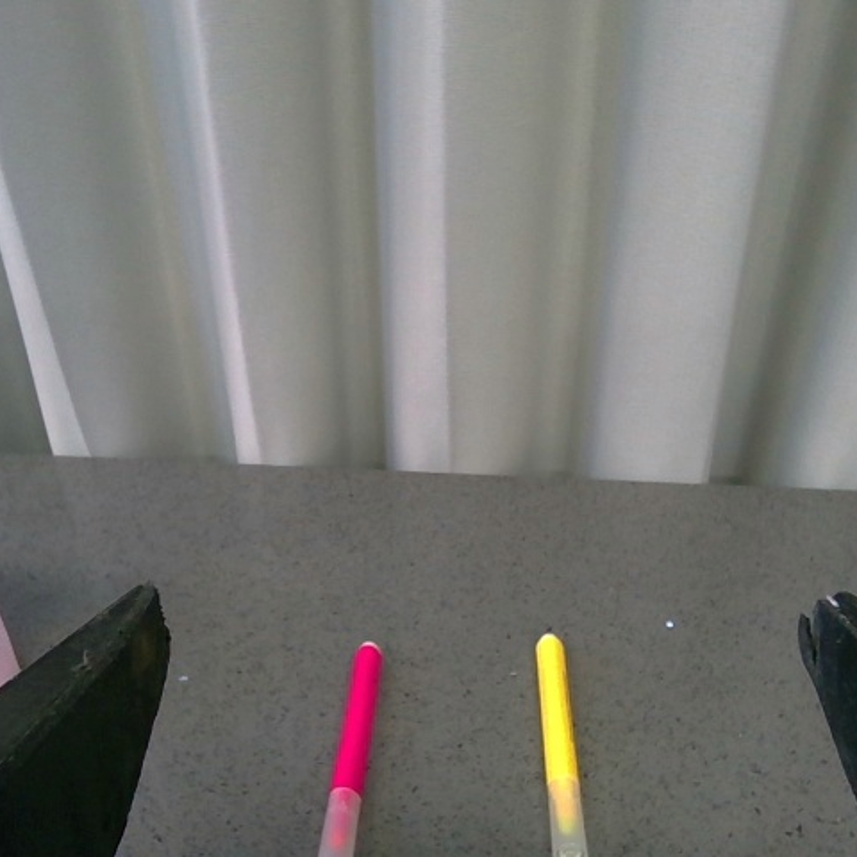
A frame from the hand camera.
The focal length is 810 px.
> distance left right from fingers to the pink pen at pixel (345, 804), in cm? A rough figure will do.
4 centimeters left
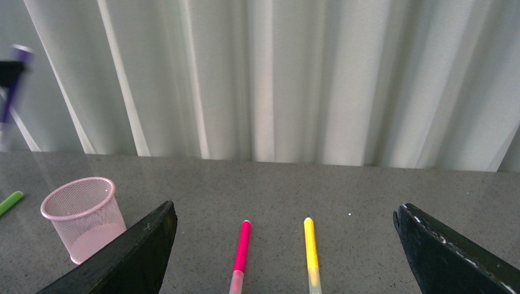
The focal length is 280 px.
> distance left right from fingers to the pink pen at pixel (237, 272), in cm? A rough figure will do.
4 centimeters left
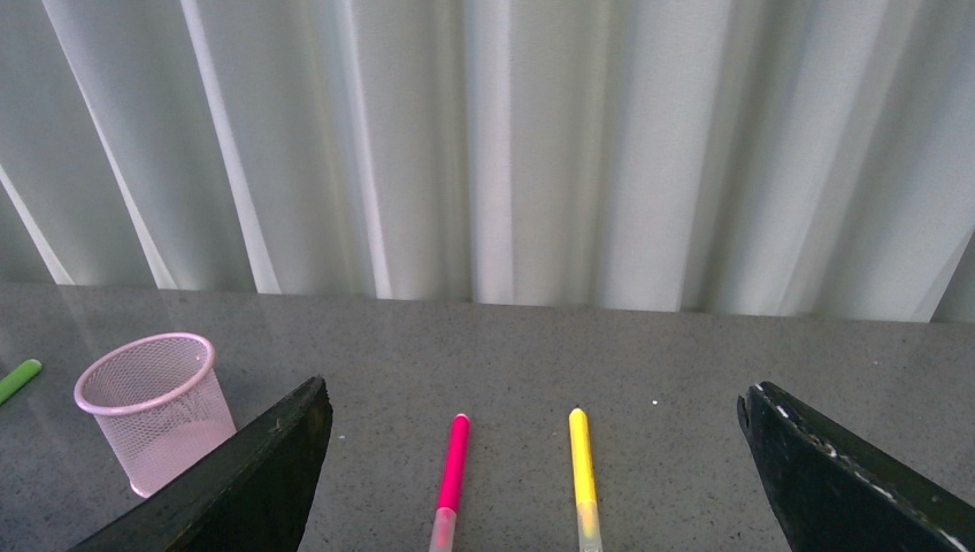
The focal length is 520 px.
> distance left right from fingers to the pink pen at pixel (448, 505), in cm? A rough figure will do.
4 centimeters left
